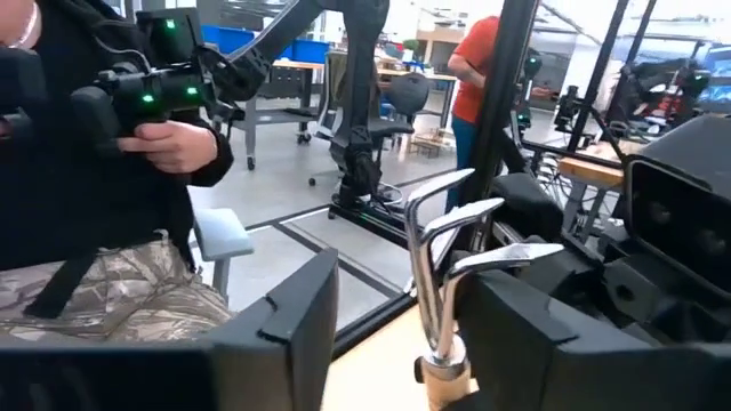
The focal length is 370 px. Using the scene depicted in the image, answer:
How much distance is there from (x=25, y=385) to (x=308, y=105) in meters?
4.394

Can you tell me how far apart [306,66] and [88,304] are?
3351mm

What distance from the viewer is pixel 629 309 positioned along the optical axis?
0.488 feet

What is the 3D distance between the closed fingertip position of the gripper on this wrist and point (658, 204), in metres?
0.111

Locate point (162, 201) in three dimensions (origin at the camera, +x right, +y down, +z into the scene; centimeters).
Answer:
(-36.0, -0.4, 66.2)

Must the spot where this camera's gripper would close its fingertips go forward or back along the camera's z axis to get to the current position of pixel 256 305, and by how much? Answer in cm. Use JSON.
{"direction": "back", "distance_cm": 3.8}

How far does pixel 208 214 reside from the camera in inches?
32.27

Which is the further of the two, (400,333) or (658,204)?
(400,333)

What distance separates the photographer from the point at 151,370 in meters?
0.035

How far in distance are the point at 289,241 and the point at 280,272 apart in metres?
0.371

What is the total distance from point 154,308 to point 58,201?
0.221 m

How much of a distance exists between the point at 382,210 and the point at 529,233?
53.1 cm

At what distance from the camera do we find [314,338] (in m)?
0.077

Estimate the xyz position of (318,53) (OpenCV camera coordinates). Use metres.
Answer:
(-0.445, -1.476, 3.626)

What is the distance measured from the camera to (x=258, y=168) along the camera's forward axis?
3.642m

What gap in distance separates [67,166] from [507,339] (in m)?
0.650

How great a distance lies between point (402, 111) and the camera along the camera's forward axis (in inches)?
108.63

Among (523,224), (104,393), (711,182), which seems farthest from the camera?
(523,224)

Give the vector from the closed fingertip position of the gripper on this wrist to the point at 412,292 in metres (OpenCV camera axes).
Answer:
(0.059, 0.107, 0.410)

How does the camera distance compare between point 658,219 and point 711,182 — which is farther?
point 658,219

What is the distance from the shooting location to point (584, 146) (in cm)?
186.6

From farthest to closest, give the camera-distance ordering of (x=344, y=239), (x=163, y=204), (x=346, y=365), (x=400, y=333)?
(x=344, y=239), (x=163, y=204), (x=400, y=333), (x=346, y=365)

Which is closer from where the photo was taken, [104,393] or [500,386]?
[104,393]

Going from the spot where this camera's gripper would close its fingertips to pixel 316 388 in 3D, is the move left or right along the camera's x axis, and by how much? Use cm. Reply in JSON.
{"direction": "left", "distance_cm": 2.1}

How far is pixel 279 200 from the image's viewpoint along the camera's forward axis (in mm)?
2969

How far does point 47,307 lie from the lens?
54.0 centimetres

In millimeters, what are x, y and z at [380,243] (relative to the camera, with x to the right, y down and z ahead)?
(116, 268, 2473)
